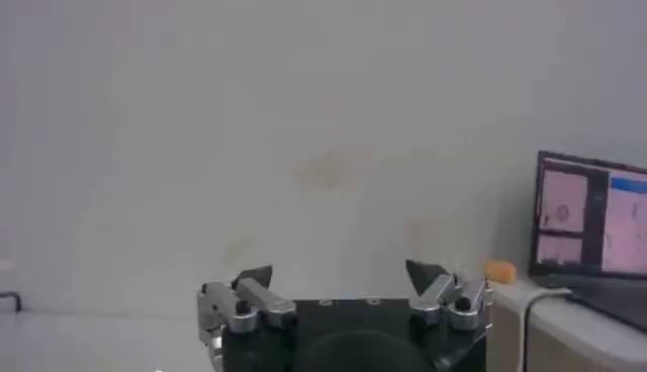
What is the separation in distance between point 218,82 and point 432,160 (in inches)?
17.45

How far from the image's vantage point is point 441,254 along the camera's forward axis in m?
0.696

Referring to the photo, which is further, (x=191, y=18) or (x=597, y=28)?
(x=597, y=28)

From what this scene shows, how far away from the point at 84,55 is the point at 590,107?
1.026 m

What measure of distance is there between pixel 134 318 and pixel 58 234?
20.5 centimetres

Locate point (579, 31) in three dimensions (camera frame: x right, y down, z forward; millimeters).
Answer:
(544, -340, 698)

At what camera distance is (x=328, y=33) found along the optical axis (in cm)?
62.4

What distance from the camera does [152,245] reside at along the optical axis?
0.608 metres

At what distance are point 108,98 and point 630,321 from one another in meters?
0.901

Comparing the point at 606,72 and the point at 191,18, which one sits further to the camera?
the point at 606,72

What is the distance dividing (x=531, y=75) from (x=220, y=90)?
639 mm

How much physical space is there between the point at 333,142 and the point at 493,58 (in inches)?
14.99

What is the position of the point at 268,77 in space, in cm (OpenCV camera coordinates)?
(-10.8, -21.2, 61.5)

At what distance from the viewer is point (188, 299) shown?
0.625 metres

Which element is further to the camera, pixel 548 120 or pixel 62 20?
pixel 548 120

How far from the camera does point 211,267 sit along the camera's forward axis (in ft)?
2.058

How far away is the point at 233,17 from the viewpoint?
0.598 meters

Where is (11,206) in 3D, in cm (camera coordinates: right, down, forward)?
(-55.2, 2.8, 57.2)

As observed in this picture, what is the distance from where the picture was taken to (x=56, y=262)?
58.6 centimetres

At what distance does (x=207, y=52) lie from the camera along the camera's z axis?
0.597 metres

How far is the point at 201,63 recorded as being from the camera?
1.959 feet
